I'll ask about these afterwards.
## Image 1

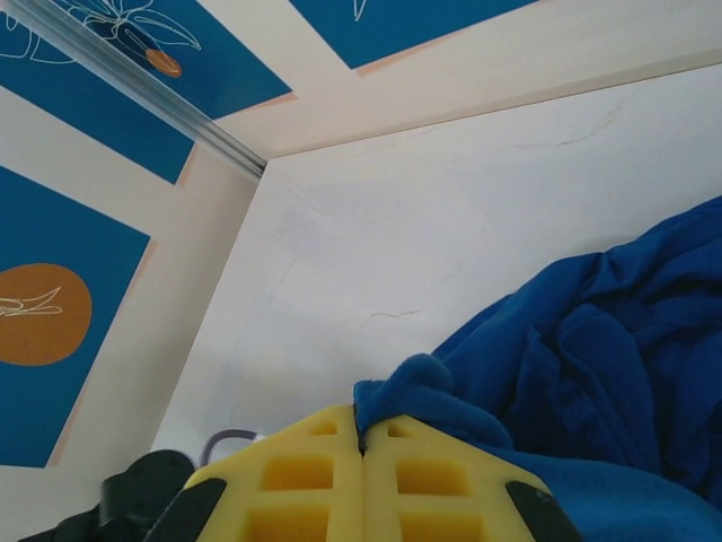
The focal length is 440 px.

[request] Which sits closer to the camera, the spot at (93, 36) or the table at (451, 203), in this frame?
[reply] table at (451, 203)
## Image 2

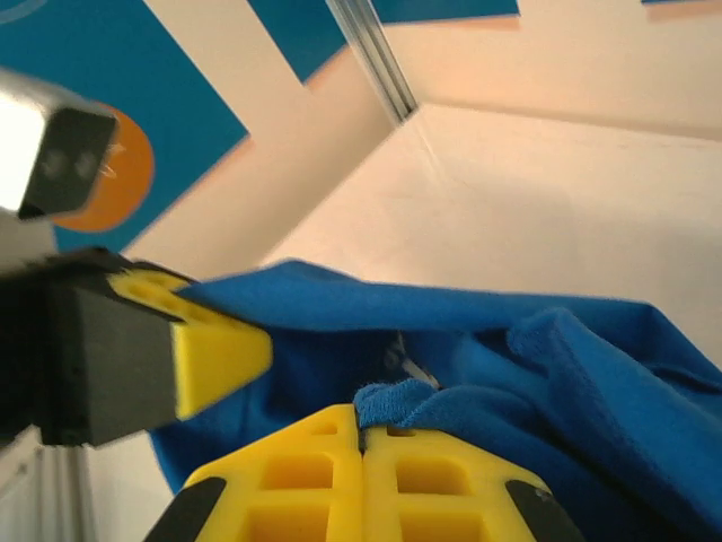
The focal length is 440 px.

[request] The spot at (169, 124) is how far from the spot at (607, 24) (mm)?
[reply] 506
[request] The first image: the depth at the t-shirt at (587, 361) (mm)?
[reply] 328
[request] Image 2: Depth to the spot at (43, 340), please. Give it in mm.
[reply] 155
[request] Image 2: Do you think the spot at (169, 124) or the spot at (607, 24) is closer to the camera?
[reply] spot at (607, 24)
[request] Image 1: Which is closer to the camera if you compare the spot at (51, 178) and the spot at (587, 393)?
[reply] spot at (587, 393)
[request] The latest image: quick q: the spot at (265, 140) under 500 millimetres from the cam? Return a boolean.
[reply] False
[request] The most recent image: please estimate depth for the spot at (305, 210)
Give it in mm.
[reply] 734
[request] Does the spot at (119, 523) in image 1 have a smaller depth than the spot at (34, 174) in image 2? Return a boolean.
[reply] False
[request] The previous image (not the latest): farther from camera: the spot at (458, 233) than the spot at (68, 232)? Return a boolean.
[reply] False
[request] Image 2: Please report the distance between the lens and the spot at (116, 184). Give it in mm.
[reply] 565
